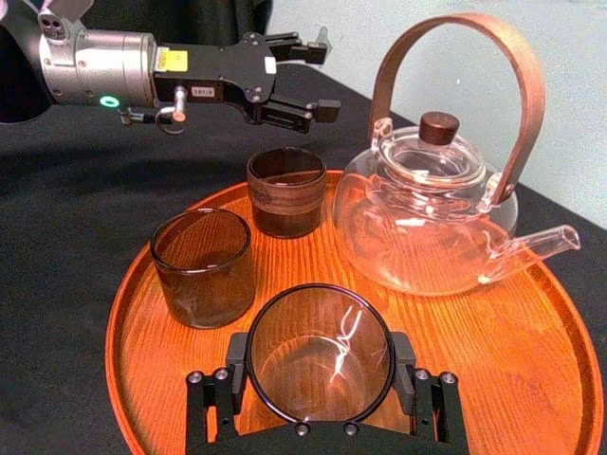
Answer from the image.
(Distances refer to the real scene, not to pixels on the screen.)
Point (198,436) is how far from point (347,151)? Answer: 41.1 cm
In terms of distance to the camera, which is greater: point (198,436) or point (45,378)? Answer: point (45,378)
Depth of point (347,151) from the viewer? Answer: 49.1 cm
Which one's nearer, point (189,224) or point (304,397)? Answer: point (304,397)
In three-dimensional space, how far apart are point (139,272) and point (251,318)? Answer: 9.9 cm
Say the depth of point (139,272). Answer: 29.4 cm
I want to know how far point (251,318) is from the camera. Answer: 27.2 cm
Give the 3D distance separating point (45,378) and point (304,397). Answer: 17.0 cm
